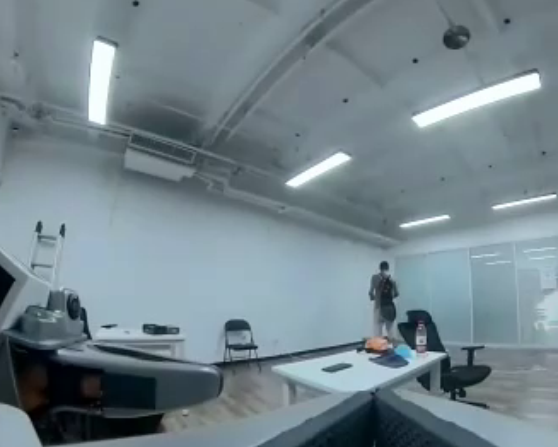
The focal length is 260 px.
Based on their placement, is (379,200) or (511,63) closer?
(511,63)

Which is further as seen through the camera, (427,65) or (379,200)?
(379,200)

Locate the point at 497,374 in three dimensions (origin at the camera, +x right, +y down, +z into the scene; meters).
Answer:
(2.876, 2.097, 2.284)

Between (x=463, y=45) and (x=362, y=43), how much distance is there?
4.306ft

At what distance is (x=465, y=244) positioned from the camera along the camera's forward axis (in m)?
5.054

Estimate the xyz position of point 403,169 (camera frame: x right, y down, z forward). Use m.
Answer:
(2.421, -1.162, 4.781)

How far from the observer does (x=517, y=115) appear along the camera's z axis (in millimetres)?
2566

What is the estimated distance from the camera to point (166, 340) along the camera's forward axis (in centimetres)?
238.4

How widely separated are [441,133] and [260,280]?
159.79 inches

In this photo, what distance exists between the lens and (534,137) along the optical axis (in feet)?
9.119

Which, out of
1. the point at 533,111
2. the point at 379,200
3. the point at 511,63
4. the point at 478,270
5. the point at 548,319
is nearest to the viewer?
the point at 511,63

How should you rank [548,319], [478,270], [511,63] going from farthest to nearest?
1. [478,270]
2. [548,319]
3. [511,63]

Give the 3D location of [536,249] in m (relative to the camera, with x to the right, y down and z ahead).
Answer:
(5.259, 0.383, 3.571)

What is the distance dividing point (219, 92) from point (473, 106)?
2864 millimetres

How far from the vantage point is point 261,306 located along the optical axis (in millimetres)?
4748

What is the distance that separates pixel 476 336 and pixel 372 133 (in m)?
4.890

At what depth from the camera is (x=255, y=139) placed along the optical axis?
4.567 m

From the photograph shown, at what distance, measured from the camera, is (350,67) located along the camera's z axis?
2.750 metres

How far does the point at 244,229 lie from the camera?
4.987m

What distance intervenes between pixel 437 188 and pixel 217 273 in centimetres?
503.2

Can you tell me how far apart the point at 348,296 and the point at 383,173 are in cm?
294.1

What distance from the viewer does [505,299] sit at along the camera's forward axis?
3868 millimetres

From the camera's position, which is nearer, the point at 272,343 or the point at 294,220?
the point at 272,343
